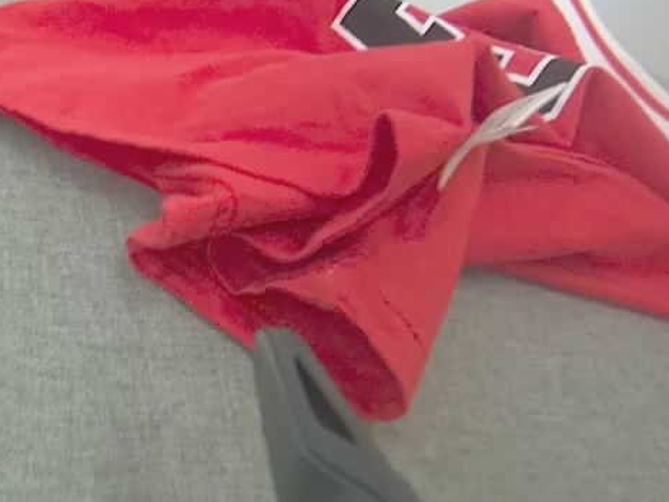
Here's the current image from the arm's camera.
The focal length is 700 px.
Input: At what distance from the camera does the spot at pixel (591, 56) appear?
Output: Roughly 30.1 centimeters.
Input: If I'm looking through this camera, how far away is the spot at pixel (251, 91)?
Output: Roughly 20.6 centimeters.
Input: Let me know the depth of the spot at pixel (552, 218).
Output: Roughly 24.8 centimeters.
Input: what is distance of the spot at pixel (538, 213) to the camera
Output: Roughly 24.6 centimeters.
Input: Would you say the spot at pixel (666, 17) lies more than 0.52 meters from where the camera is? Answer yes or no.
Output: Yes.
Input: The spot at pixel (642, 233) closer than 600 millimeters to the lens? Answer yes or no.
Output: Yes.
